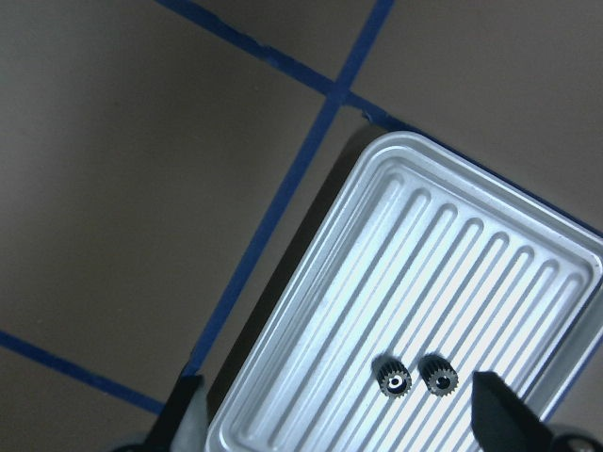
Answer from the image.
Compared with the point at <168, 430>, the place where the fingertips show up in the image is higher.
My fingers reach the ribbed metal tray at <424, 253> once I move 66 mm right, 26 mm up and 127 mm forward.
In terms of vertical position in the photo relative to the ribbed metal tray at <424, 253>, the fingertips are further down.
